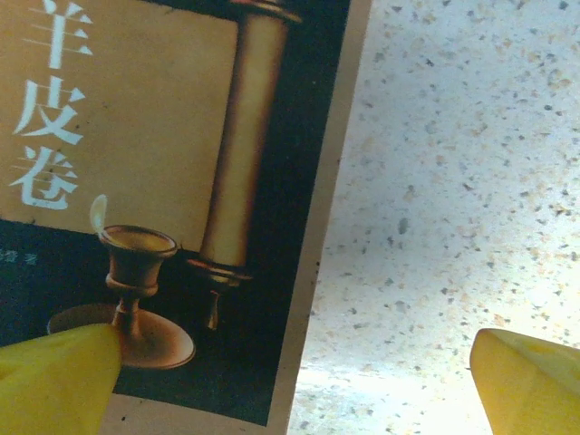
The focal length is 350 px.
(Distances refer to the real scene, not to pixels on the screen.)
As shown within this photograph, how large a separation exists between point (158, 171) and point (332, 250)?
0.193 ft

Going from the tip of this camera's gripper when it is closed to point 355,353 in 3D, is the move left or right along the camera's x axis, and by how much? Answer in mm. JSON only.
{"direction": "right", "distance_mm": 22}

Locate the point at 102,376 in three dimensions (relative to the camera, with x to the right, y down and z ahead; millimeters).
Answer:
(-47, 40, 87)

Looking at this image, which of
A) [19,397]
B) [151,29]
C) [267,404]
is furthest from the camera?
[267,404]

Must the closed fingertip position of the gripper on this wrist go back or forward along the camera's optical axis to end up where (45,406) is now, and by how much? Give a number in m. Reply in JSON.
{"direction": "back", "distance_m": 0.025}

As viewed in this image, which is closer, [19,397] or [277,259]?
[19,397]

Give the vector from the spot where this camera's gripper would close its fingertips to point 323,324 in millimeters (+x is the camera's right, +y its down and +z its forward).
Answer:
(10, 2, 26)

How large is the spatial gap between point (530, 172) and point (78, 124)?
14.7cm

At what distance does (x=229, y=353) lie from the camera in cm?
11.1

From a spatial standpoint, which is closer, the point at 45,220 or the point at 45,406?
the point at 45,406

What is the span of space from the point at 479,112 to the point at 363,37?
47mm

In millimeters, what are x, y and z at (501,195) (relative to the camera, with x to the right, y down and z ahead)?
(74, -8, 123)

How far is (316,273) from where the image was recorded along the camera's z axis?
11.3cm

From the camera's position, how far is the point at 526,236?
0.415ft

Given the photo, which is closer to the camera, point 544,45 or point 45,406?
point 45,406

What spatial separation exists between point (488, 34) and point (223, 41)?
85 millimetres

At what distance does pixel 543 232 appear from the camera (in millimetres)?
127

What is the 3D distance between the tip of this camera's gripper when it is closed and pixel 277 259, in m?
0.027

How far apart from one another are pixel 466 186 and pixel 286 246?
2.57 inches

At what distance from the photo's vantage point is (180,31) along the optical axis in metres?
0.097

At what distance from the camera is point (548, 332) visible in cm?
13.4

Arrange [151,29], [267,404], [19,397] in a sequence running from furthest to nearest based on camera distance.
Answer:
[267,404] → [151,29] → [19,397]

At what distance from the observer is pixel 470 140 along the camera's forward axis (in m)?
0.118

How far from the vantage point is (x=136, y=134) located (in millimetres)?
100

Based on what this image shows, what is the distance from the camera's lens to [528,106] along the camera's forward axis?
12.0cm

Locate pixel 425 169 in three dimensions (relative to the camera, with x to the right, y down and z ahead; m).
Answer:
(0.045, -0.016, 0.117)

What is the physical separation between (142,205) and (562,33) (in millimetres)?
147
